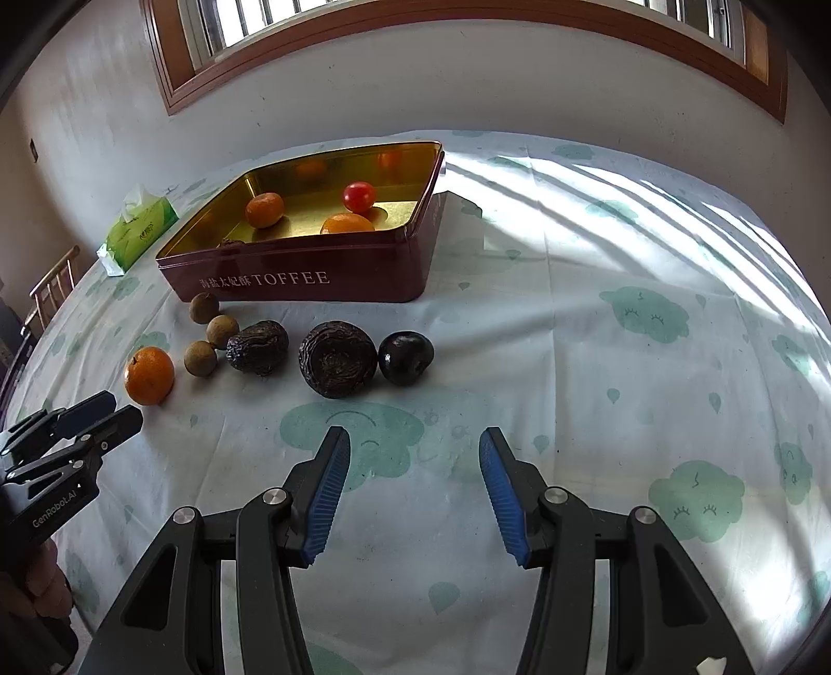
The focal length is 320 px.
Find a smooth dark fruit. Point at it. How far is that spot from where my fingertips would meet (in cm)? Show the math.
Where the fingertips would meet: at (416, 439), depth ≈ 12.9 cm
Smooth dark fruit: at (405, 358), depth ≈ 14.9 cm
Ahead = object depth − fingertip depth = 14.9 − 12.9 = 2.0 cm
Right of the fingertips ≈ -0.5 cm
Down from the fingertips ≈ -3.4 cm
Total distance = √(ahead² + right² + down²) = √(2.0² + (-0.5)² + (-3.4)²) = 4.0 cm
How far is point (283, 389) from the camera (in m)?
0.166
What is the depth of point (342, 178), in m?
0.306
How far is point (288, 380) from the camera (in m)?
0.170
